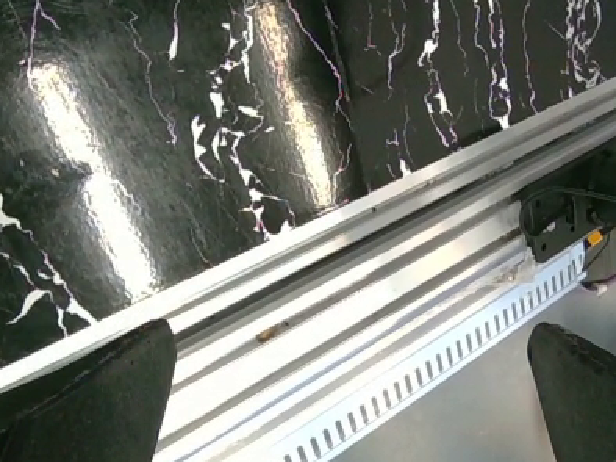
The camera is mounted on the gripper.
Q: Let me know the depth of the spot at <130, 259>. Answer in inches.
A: around 13in
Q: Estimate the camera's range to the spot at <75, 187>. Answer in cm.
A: around 32cm
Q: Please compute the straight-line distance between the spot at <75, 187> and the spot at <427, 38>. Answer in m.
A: around 0.25m
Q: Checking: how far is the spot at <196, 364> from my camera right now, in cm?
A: around 37cm
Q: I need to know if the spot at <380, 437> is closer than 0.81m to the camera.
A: yes
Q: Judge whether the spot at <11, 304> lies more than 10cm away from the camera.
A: yes
